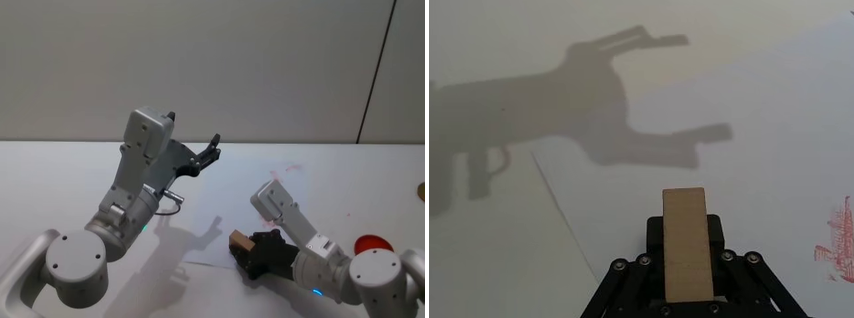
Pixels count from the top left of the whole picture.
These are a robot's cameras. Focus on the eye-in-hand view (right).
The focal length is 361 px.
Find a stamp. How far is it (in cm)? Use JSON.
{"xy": [687, 242], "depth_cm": 14.1}
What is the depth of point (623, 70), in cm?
22.9
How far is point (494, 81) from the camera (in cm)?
22.1
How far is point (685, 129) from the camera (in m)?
0.209
